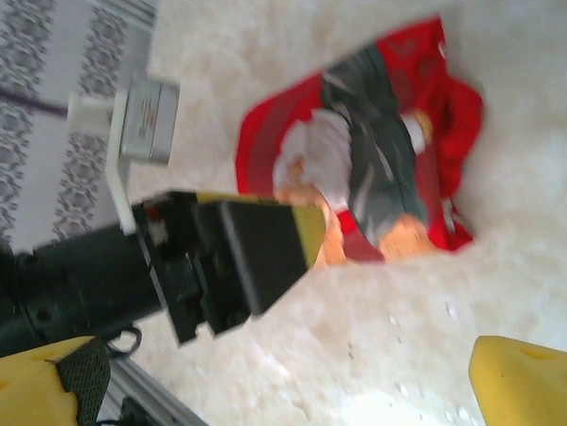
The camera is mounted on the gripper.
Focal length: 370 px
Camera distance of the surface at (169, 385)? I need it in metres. It's roughly 0.540 m from the lens.
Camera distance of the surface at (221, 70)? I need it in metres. It's roughly 0.562 m from the lens.
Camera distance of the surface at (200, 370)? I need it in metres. It's roughly 0.491 m from the lens.
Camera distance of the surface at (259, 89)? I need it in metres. It's roughly 0.487 m from the lens.
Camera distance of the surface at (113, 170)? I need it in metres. It's roughly 0.179 m from the lens.
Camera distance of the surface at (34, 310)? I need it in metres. It's roughly 0.167 m from the lens.
